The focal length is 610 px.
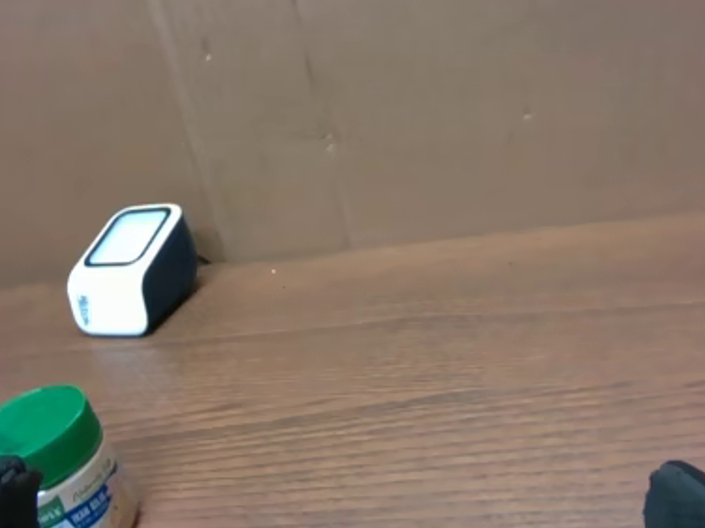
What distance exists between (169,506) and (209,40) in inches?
17.03

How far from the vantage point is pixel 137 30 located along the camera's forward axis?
0.60 meters

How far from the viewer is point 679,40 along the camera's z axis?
51.5 cm

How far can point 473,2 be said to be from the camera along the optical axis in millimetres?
534

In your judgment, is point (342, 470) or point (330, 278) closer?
point (342, 470)

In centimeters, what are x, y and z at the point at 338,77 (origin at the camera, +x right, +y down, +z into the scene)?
(-1.3, -18.0, 58.6)

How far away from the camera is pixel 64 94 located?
654 mm

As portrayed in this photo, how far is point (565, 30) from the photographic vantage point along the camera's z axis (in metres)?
0.53

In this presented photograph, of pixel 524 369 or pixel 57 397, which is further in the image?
pixel 524 369

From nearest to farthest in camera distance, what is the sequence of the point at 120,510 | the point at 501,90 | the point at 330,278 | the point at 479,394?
the point at 120,510 → the point at 479,394 → the point at 501,90 → the point at 330,278

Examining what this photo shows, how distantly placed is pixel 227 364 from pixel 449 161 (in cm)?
28.9

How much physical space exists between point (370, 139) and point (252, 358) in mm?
251

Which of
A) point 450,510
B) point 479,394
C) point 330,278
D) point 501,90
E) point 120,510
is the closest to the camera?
point 450,510

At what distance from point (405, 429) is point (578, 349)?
13.6 cm

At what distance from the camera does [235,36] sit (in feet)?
1.93

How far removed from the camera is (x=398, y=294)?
545 millimetres

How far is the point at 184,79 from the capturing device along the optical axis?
618mm

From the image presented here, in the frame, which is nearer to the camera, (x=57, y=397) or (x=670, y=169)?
(x=57, y=397)

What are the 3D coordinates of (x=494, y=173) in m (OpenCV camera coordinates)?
(0.139, -0.089, 0.598)

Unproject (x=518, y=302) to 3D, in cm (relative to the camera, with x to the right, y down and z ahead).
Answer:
(13.4, 3.1, 49.0)

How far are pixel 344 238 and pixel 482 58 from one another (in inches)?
9.14

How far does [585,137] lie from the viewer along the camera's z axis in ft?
1.86

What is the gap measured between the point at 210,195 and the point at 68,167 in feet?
0.57
